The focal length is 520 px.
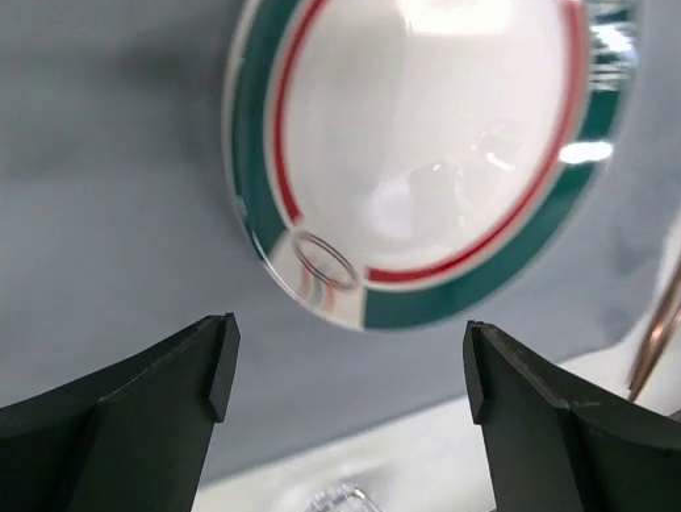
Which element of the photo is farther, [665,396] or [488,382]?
[665,396]

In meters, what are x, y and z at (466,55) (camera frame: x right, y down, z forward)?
(0.053, -0.085, 0.218)

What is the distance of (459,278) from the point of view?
0.268 meters

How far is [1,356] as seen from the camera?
0.189 metres

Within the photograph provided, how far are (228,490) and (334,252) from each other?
15.0 centimetres

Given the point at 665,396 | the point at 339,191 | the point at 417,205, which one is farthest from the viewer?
the point at 665,396

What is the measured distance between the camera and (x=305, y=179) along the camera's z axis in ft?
0.683

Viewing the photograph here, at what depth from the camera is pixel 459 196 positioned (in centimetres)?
25.1

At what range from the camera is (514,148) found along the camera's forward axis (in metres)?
0.253

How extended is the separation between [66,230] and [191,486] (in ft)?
0.337

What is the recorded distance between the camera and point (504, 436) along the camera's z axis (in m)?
0.113

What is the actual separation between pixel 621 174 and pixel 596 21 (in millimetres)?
110

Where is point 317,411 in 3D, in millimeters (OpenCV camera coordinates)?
(-12, 83, 274)

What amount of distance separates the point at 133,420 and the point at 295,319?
0.148 metres

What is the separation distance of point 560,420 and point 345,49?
15.7 centimetres

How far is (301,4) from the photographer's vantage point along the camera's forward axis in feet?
0.578

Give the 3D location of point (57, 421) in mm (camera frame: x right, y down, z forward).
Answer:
(-41, 24, 76)

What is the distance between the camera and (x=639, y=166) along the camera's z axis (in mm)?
315

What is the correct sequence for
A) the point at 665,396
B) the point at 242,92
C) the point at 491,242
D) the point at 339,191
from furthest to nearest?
1. the point at 665,396
2. the point at 491,242
3. the point at 339,191
4. the point at 242,92

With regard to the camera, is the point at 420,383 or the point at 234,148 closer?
the point at 234,148

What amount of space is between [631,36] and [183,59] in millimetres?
205

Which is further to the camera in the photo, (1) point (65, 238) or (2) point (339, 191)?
(2) point (339, 191)

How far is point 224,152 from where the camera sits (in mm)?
193
